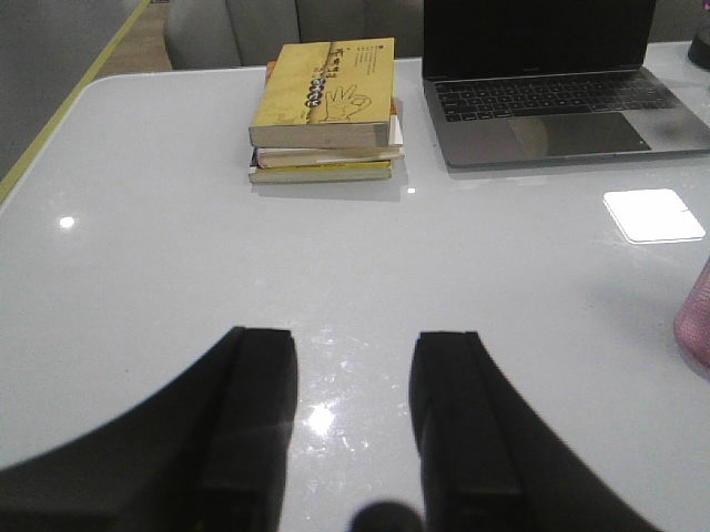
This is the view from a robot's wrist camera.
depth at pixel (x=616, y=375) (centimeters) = 39.6
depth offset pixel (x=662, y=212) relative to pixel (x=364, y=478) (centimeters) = 18.2
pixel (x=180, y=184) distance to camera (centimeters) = 59.7
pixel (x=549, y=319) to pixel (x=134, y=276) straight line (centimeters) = 35.9
